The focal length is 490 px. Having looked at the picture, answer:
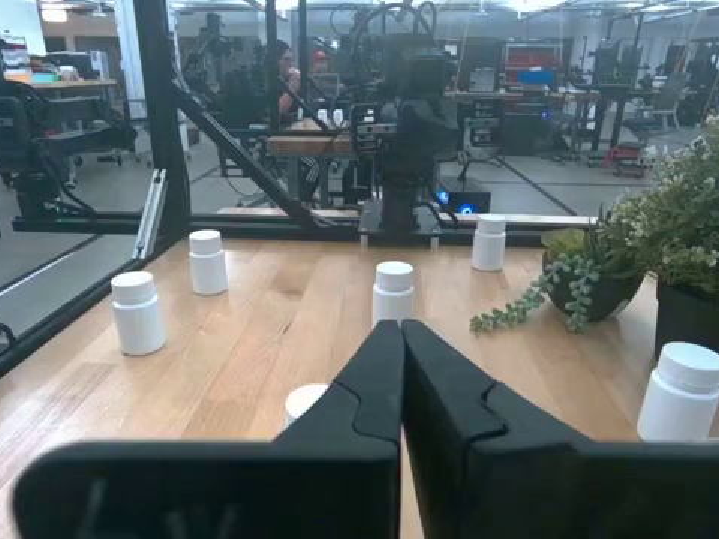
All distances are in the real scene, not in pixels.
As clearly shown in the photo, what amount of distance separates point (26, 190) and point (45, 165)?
0.192 ft

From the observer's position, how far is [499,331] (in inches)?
19.67

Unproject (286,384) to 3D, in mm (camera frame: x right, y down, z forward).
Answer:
(-62, 97, 411)

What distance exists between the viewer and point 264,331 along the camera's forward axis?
19.40 inches

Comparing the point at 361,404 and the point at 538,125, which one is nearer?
the point at 361,404

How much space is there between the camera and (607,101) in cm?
416.7

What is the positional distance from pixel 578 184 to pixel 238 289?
3799 millimetres

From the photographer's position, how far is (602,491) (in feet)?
0.115

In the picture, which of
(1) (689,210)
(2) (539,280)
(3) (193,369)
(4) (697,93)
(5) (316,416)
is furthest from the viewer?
(4) (697,93)

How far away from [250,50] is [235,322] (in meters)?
2.840

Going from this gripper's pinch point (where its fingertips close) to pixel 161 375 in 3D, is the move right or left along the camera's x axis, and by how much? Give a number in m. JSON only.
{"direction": "left", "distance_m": 0.181}

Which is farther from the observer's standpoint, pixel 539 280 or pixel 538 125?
pixel 538 125

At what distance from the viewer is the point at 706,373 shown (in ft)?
1.036

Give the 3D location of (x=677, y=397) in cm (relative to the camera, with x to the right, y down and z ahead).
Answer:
(21.1, 8.5, 32.4)

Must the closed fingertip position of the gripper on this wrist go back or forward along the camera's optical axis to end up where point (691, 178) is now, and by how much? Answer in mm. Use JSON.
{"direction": "forward", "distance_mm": 248}

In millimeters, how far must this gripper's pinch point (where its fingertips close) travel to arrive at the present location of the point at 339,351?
358

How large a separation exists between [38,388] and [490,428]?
0.445 meters

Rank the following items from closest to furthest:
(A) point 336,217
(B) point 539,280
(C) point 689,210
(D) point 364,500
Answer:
(D) point 364,500 < (C) point 689,210 < (B) point 539,280 < (A) point 336,217

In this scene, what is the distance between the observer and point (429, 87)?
572mm

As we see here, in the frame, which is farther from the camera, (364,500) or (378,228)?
(378,228)

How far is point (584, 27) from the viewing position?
4121mm

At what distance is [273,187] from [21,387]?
1.445 ft

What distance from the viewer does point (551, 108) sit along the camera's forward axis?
166.08 inches

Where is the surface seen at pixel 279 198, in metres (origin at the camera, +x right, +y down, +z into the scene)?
(-0.124, -0.110, 0.751)

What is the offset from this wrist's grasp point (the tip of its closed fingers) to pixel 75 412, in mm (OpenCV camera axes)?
(-229, 92, 261)

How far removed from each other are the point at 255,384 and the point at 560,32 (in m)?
4.594

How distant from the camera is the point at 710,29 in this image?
393.0 centimetres
